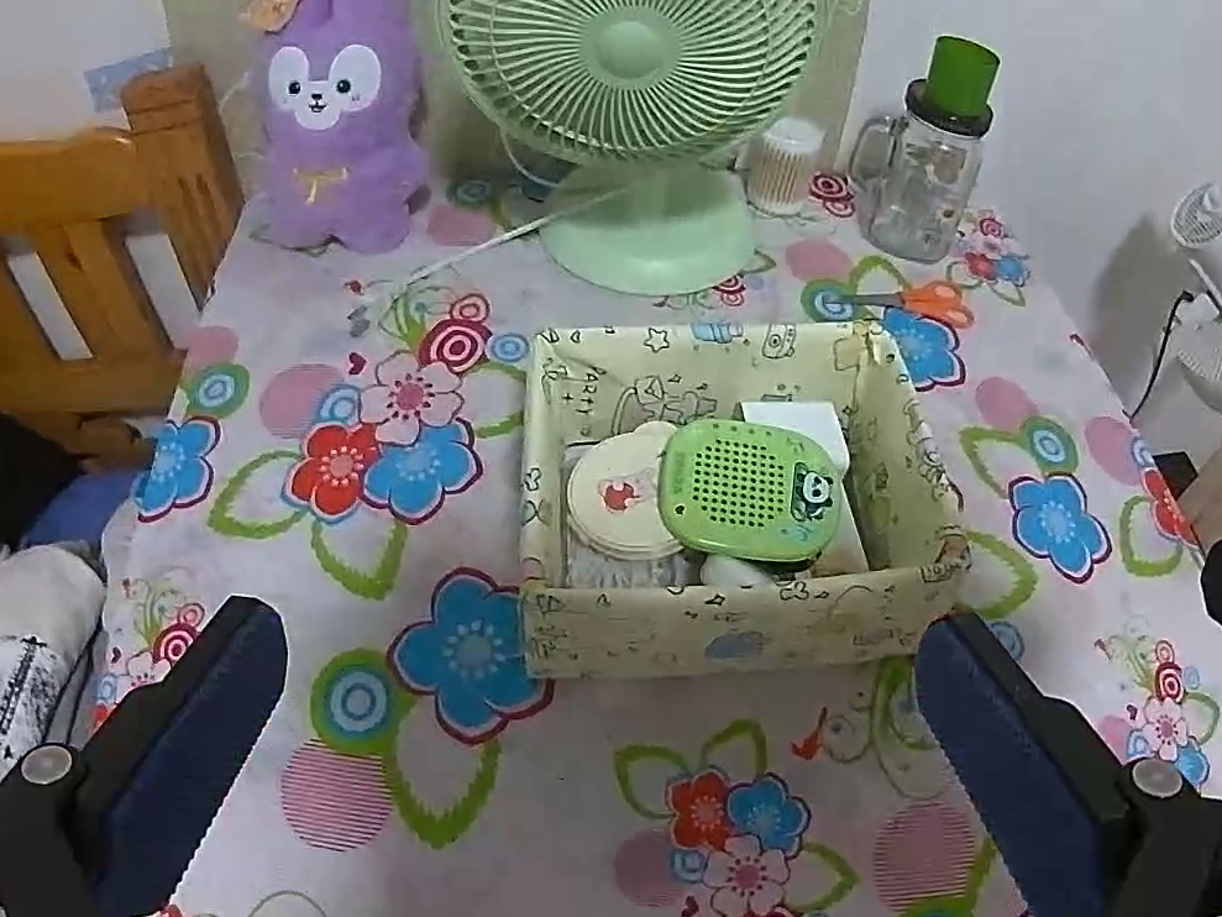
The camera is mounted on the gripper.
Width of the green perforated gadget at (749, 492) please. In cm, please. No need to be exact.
The green perforated gadget at (749, 492): about 9 cm.
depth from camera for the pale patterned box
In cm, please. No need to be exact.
Approximately 41 cm.
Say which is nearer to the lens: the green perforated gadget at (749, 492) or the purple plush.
The green perforated gadget is closer.
